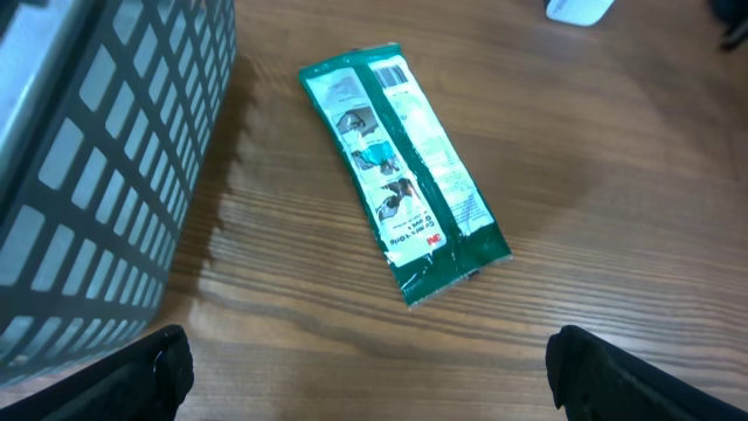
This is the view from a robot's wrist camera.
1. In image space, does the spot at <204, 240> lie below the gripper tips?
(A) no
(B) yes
A
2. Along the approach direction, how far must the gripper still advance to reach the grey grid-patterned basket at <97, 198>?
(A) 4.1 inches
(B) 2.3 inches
A
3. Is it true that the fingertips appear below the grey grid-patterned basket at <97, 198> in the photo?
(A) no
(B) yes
B
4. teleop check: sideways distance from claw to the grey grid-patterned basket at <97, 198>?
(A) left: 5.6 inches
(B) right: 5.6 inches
A
